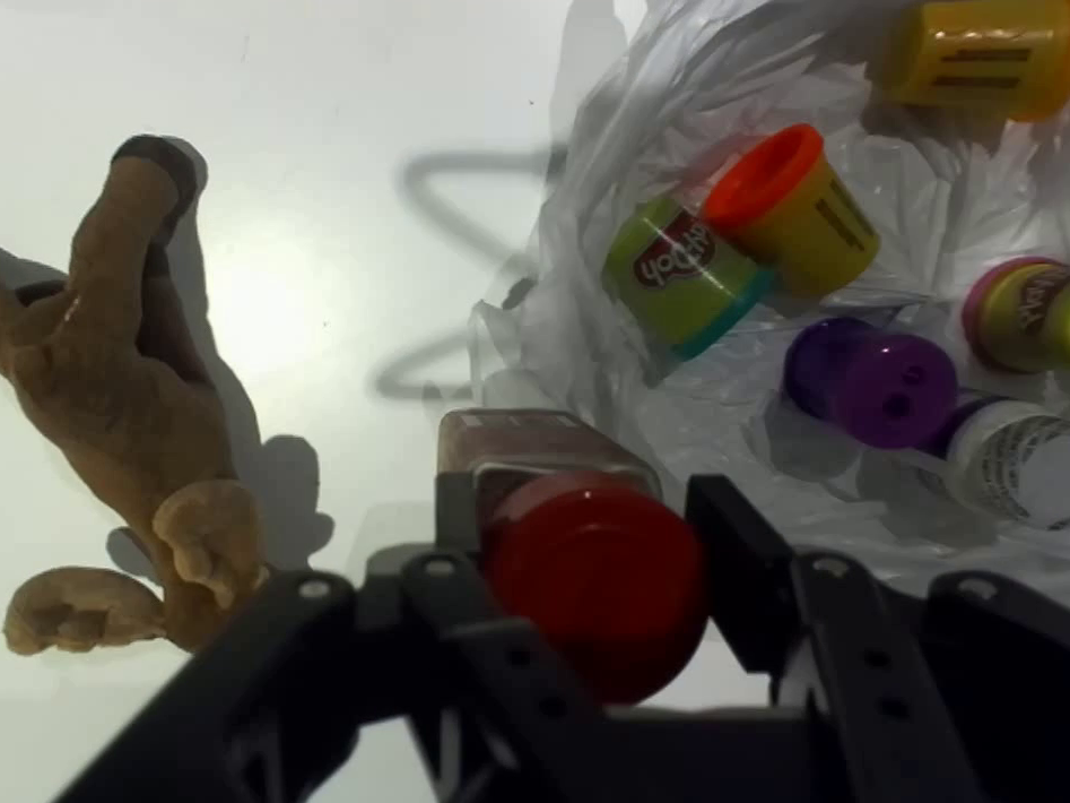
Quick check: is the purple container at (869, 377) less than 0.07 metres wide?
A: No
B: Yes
B
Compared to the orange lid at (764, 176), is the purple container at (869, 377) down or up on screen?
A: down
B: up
A
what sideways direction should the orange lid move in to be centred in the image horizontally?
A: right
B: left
B
